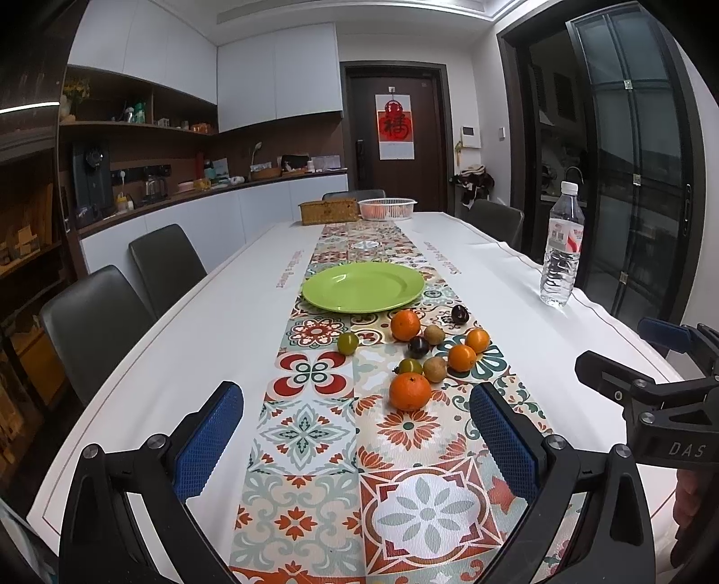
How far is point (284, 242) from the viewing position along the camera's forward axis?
0.937 m

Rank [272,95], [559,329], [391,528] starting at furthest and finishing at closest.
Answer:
[272,95] → [559,329] → [391,528]

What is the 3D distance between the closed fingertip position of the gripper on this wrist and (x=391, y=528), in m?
0.131

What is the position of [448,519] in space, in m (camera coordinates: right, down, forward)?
(0.069, 0.159, 0.151)

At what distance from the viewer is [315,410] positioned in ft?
0.877

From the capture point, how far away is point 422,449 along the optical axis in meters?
0.215

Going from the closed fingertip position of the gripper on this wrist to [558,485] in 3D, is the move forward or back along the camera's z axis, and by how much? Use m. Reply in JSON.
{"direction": "back", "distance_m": 0.087}

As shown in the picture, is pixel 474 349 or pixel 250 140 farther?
pixel 250 140

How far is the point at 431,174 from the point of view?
2.394 metres

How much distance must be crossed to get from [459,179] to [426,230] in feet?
5.197

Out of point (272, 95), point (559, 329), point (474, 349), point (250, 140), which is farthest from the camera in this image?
point (250, 140)

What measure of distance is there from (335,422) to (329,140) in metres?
2.382

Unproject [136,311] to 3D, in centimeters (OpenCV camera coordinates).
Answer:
(-72.4, 2.2, 69.8)

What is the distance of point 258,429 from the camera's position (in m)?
0.244

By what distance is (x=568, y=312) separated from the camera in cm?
39.1

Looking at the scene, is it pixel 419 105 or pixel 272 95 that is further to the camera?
pixel 419 105

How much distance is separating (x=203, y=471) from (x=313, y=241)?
2.899 ft

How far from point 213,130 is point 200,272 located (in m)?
1.506

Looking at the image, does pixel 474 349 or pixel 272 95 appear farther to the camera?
pixel 272 95

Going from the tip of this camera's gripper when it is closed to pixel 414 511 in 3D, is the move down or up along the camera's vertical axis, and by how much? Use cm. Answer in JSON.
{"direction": "down", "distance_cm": 12.0}

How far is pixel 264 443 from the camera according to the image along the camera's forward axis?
0.750 feet

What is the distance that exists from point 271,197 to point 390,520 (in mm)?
2225

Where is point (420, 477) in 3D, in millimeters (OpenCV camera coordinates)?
(52, 140, 190)

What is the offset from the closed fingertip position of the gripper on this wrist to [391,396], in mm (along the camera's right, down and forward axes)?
(34, 53, 123)

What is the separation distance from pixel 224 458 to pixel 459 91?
2894mm

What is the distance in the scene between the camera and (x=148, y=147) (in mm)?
1237

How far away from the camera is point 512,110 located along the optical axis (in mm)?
1429
